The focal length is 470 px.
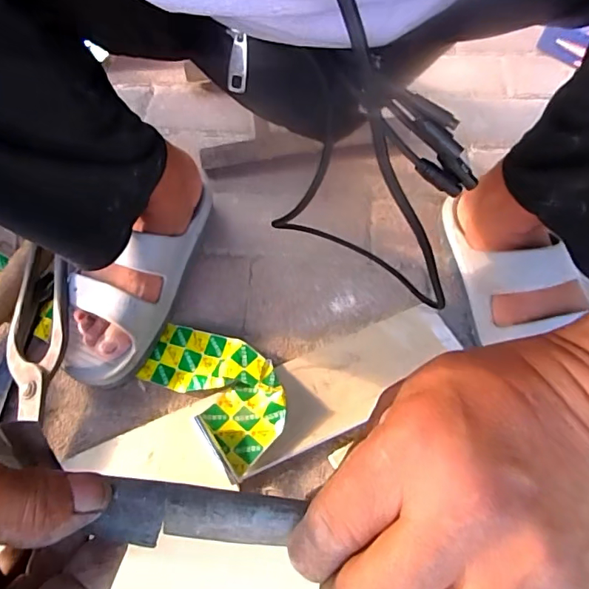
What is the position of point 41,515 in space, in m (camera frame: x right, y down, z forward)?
(-0.092, 0.080, 0.161)

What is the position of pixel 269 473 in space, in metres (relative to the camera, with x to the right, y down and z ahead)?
(-0.024, 0.166, 0.432)

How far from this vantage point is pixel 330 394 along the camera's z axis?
1.514 ft

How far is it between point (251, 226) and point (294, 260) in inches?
2.95

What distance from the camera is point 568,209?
39.3 centimetres

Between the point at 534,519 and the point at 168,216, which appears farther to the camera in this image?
the point at 168,216

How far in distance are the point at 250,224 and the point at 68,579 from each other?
0.47 m

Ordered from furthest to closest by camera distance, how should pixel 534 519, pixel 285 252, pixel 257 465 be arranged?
1. pixel 285 252
2. pixel 257 465
3. pixel 534 519

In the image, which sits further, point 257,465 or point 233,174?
point 233,174

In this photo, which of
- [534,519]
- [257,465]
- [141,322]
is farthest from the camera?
[141,322]

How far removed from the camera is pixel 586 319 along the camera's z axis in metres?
0.19

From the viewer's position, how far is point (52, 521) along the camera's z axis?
16.4 cm

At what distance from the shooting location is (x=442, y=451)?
148mm

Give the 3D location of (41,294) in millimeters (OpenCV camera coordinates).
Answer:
(-285, 0, 508)

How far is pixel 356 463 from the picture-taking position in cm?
16.6

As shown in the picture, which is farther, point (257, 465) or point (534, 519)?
point (257, 465)

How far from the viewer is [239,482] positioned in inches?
16.09

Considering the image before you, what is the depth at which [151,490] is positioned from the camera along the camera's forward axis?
0.20 meters

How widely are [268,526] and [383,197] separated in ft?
1.59

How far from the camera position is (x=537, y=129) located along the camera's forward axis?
0.39 meters

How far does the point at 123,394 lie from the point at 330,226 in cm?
31.1

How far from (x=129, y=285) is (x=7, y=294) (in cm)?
14.5

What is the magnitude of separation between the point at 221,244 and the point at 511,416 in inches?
17.87
